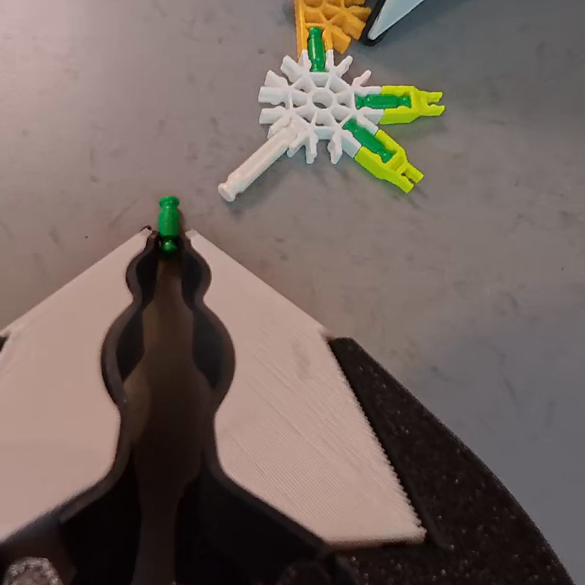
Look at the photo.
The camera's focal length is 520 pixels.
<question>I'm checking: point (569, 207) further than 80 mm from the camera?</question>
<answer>Yes.</answer>
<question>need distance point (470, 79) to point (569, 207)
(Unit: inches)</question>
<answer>About 2.0 in, straight-line.</answer>
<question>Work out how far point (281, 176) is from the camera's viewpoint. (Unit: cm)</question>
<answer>I'd say 16.5 cm.</answer>
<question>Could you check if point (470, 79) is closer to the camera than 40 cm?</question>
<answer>Yes.</answer>
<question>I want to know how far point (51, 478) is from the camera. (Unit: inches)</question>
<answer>The depth is 2.6 in.</answer>
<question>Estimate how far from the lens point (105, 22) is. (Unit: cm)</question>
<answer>It's about 16.6 cm away.</answer>
